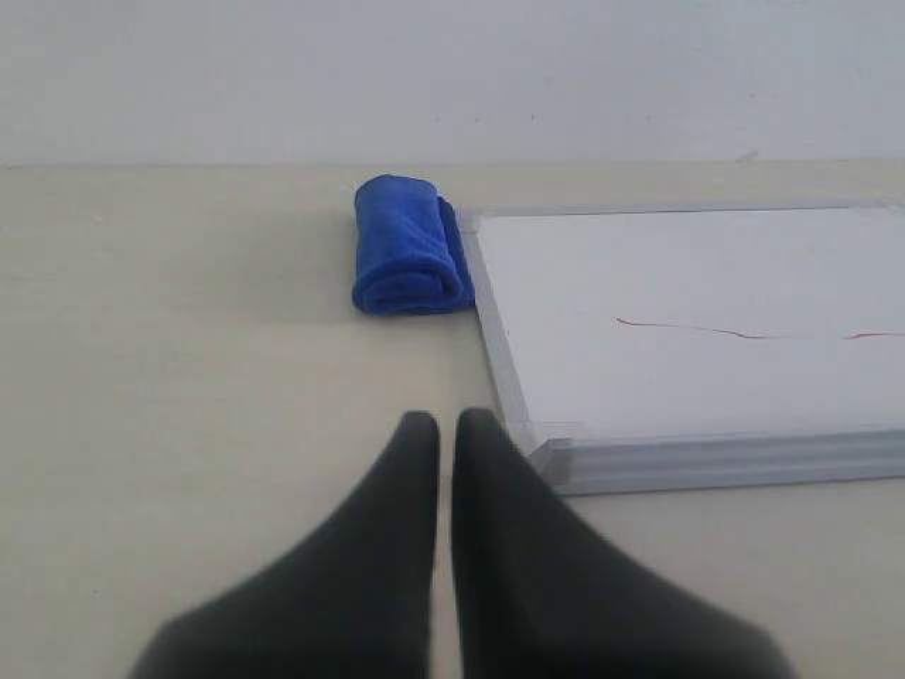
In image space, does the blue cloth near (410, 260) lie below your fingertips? no
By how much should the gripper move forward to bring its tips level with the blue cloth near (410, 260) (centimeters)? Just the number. 32.4
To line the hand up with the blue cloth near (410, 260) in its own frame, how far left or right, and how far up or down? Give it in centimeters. left by 2.7, then down by 5.5
